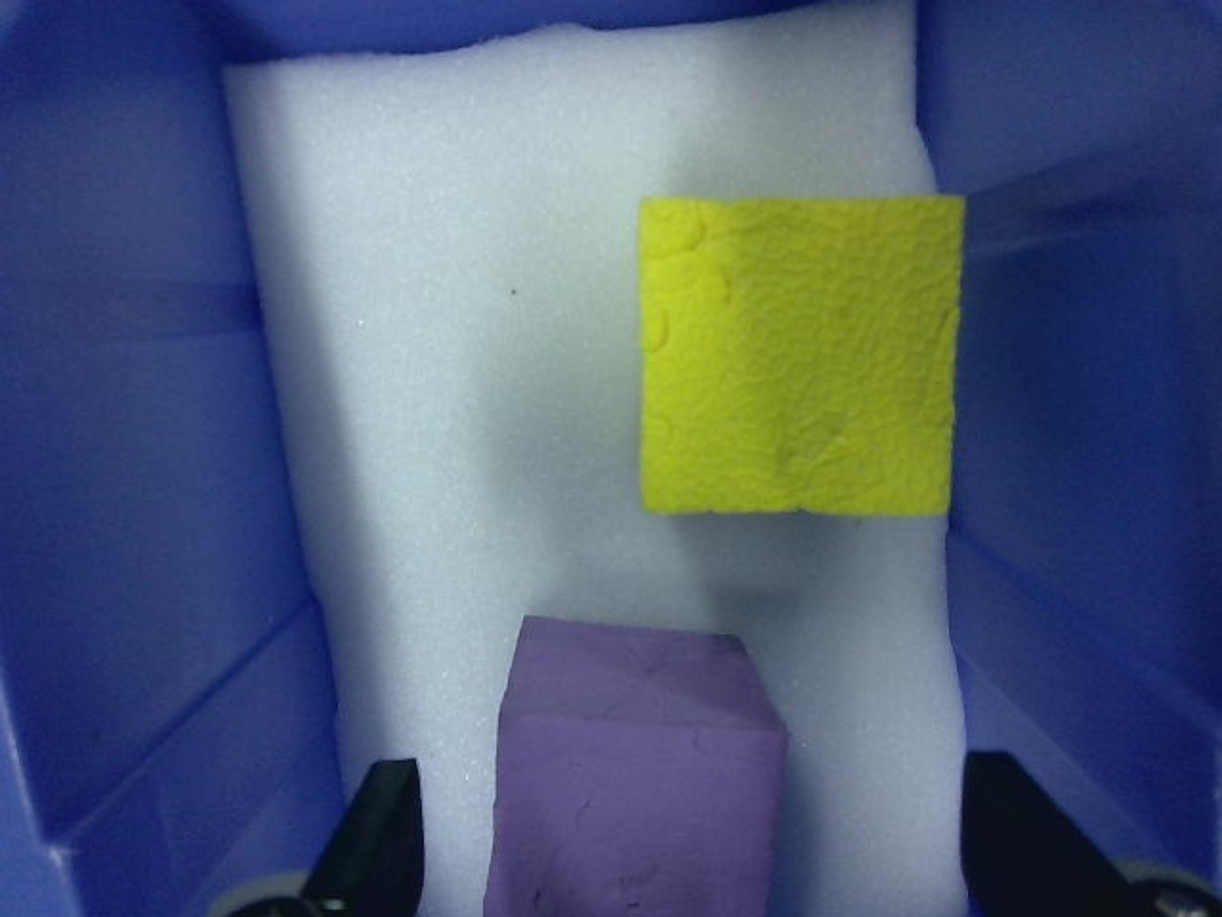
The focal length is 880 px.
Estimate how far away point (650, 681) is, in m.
0.205
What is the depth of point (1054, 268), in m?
0.167
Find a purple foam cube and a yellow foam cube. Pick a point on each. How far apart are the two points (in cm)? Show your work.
Purple foam cube: at (640, 776), depth: about 18.5 cm
Yellow foam cube: at (802, 354), depth: about 16.7 cm
Offset in the image plane: about 9.1 cm
Depth offset = 18.5 - 16.7 = 1.8 cm
Total distance = sqrt(offset in the image plane^2 + depth offset^2) = sqrt(9.1^2 + 1.8^2) = 9.3 cm
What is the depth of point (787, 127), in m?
0.217
